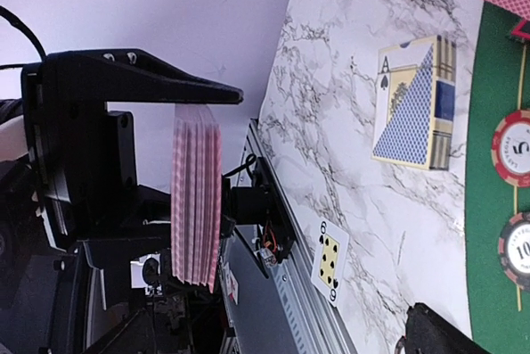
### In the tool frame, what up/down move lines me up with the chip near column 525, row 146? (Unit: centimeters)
4.6 centimeters up

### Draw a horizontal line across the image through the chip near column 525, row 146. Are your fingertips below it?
Yes

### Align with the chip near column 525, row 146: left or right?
Right

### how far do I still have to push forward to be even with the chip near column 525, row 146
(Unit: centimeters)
About 5.4 centimeters

